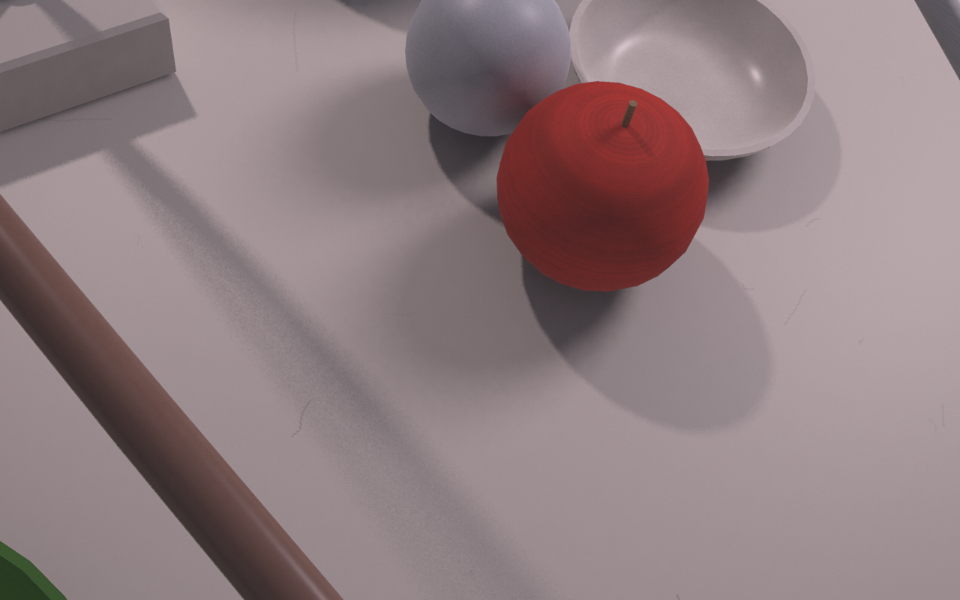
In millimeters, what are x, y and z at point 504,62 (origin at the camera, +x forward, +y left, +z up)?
(380, -8, 81)

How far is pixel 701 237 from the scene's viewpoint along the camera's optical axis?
1.364 feet

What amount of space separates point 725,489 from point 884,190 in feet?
0.50

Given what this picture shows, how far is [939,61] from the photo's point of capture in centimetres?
48.2

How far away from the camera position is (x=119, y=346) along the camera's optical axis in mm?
129

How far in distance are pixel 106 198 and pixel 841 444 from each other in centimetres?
26.7

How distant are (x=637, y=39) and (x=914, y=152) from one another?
0.12 metres

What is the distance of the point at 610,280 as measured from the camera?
1.194 ft

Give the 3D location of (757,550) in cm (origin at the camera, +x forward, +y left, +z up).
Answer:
(35.4, -8.8, -8.0)

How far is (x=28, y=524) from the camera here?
0.33 metres

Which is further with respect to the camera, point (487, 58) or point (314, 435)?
point (487, 58)

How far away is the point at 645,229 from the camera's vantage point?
35.0 centimetres

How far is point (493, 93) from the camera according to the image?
0.38 m

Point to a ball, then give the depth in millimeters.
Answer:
(486, 60), 379 millimeters

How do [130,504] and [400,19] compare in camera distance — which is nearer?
[130,504]

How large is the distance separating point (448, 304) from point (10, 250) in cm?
25.7

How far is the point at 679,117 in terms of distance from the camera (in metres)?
0.37

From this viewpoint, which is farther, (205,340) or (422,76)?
(422,76)
